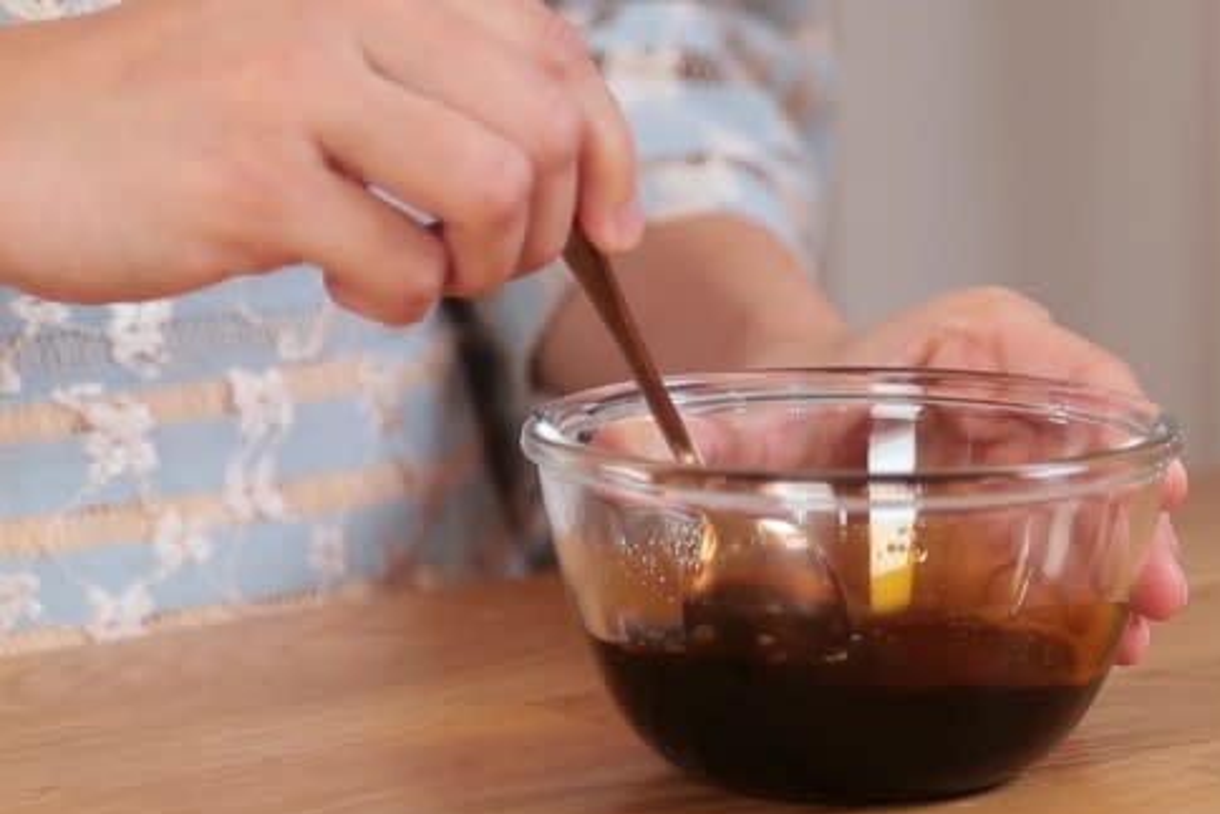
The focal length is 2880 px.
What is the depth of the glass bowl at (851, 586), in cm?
74.2
